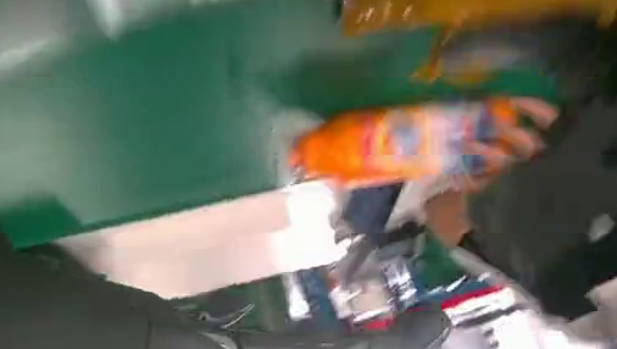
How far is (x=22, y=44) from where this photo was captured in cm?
36.1

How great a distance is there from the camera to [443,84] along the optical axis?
61.4 cm

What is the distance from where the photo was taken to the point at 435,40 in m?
0.521

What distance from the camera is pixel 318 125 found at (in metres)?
0.604

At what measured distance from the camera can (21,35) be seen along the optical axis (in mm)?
354

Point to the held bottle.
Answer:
[409, 139]
